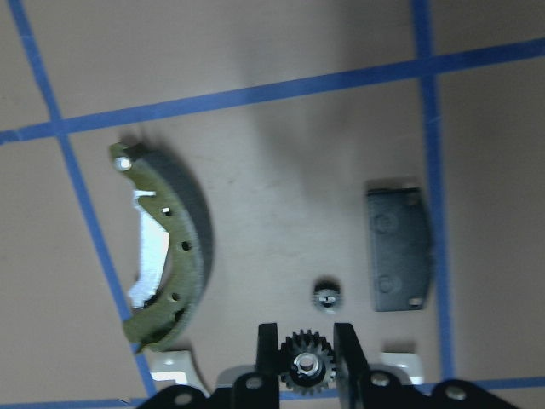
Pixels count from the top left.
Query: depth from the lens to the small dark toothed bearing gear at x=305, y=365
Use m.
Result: Its depth is about 0.124 metres.
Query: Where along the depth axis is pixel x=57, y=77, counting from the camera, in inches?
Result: Roughly 10.1 inches.
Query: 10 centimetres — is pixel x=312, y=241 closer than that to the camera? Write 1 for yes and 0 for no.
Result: 0
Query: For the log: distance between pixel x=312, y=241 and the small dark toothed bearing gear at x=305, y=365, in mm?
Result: Approximately 155 millimetres.
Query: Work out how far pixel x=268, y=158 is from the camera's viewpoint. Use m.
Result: It's 0.259 metres away.
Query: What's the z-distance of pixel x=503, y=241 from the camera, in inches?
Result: That's 10.3 inches.
